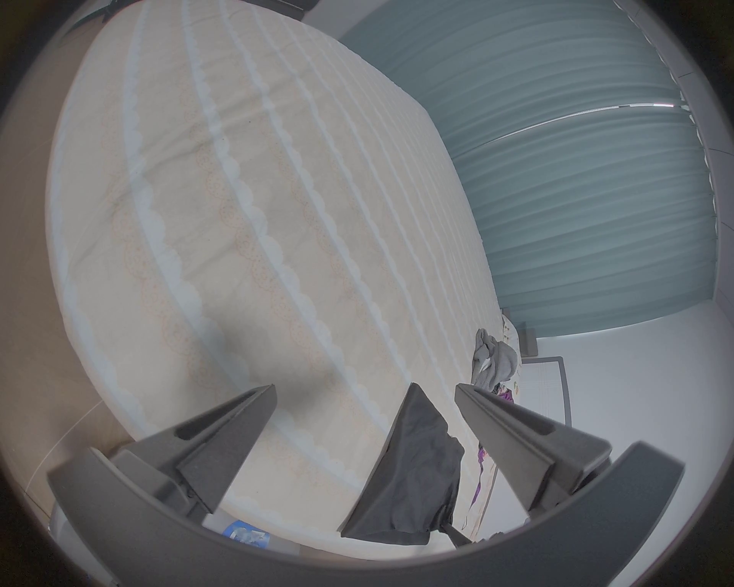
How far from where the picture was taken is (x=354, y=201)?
0.812 ft

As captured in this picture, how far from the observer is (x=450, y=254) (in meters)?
0.509

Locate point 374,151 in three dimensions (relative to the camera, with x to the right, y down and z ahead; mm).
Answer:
(15, -255, 311)

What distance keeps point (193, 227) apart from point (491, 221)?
1671 millimetres

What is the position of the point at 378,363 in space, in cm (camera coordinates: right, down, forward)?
(1.5, 8.5, 23.2)

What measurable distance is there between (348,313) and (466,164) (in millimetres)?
1568

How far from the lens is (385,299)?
26.2 cm

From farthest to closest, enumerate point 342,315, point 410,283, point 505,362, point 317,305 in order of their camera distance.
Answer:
point 505,362, point 410,283, point 342,315, point 317,305

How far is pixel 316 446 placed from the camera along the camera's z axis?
15.1cm

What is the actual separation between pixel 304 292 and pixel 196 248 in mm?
95

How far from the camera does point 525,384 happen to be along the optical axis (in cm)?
110.8

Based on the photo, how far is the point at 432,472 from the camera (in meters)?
0.259

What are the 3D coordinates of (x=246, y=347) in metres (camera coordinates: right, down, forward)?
(-0.087, 0.040, 0.129)

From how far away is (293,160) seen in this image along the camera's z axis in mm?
184

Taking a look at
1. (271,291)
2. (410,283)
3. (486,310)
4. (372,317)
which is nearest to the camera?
(271,291)

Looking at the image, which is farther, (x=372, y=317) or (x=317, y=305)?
(x=372, y=317)

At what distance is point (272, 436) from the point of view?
0.414 feet

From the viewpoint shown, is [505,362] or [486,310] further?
[486,310]

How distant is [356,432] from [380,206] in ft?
0.995

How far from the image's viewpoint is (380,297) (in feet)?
0.835

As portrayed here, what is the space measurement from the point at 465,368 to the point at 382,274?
38.7 cm

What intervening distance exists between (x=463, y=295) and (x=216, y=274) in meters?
0.583

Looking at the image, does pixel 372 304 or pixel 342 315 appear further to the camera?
pixel 372 304
